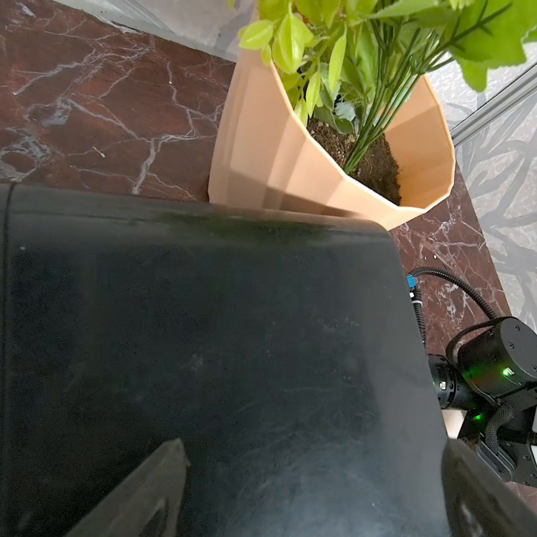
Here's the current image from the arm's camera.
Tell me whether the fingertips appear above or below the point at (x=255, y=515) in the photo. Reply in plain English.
In the photo, the fingertips are above the point at (x=255, y=515).
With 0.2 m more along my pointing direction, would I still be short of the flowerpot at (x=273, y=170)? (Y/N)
N
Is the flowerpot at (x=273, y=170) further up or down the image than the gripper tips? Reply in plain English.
In the image, the flowerpot at (x=273, y=170) appears further up.
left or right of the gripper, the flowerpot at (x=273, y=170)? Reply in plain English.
It's left for the flowerpot at (x=273, y=170).
